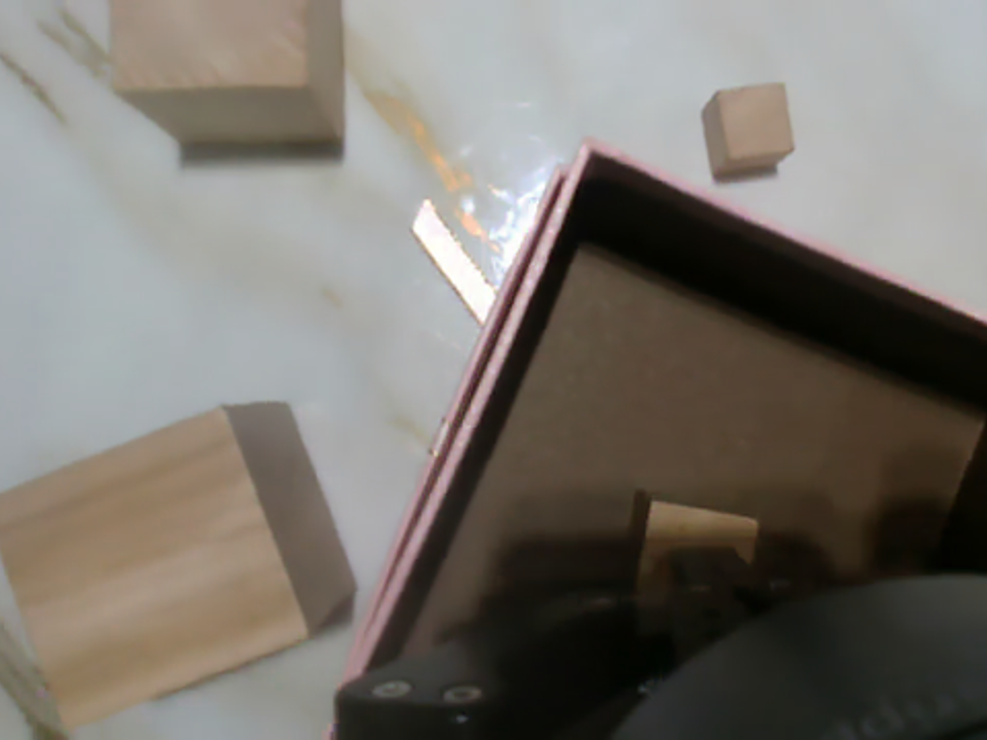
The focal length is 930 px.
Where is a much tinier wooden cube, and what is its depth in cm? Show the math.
Location: (747, 126)
Edges: (707, 139), (790, 125)
Apparent size = √((790 - 707)² + (139 - 125)²) = 84 px
Physical size ≈ 2.4 cm
Distance = focal length × physical size / apparent size = 930 × 2.4 / 84 = 26.6 cm
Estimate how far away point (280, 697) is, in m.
0.272
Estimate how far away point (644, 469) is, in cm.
27.2
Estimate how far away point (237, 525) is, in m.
0.218
